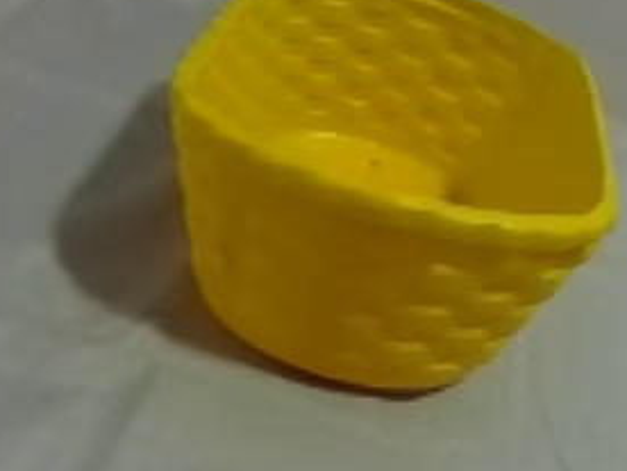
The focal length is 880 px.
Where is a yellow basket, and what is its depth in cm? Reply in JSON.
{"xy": [455, 246], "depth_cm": 31.7}
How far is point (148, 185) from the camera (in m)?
0.463
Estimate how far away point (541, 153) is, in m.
0.454
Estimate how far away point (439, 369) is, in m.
0.376
